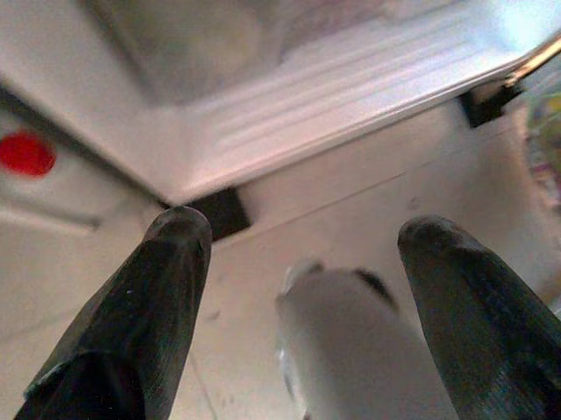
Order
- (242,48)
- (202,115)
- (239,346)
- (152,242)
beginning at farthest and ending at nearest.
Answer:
(239,346)
(202,115)
(242,48)
(152,242)

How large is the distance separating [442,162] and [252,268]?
0.354 metres

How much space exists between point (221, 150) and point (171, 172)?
3.03 inches

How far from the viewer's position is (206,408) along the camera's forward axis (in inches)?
20.96

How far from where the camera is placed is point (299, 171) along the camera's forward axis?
57.9cm

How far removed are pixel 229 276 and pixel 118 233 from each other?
0.613ft

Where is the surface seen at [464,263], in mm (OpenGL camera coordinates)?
(36, -11, -71)

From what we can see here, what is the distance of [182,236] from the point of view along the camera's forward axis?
0.081 m

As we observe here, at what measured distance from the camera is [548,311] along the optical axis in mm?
63

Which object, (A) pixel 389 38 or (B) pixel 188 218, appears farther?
(A) pixel 389 38

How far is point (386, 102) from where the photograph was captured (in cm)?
51.1

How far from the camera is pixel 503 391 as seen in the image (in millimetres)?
60

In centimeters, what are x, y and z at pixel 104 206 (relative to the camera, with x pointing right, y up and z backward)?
(-23.7, 0.4, -47.3)

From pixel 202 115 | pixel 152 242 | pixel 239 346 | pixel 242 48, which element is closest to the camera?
pixel 152 242

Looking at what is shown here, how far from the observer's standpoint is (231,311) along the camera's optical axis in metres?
0.551

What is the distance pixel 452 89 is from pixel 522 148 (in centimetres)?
17.6

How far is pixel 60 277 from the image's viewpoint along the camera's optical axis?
55.6cm

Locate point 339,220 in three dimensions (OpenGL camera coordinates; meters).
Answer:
(0.089, -0.019, -0.574)

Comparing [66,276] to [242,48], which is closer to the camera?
[242,48]

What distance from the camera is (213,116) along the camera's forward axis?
494 mm

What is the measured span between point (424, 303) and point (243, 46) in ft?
1.314

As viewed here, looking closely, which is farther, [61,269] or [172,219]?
[61,269]

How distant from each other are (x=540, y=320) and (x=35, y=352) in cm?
67.1
